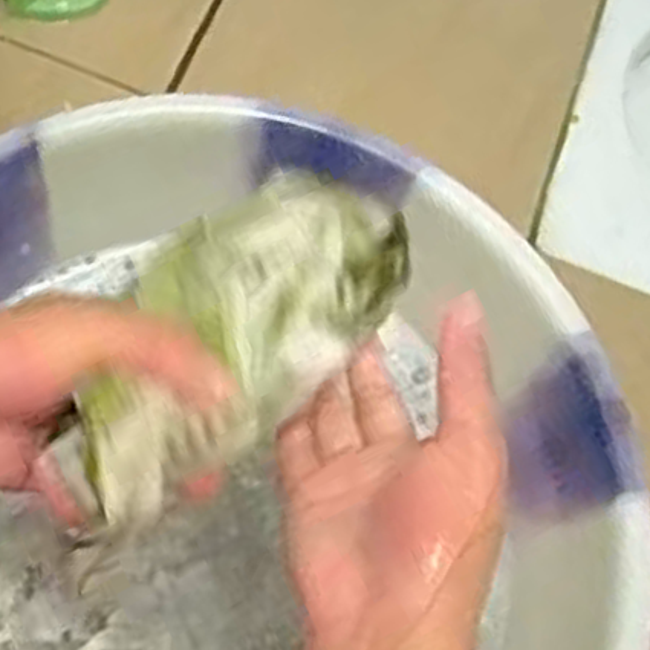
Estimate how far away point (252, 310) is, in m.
0.339
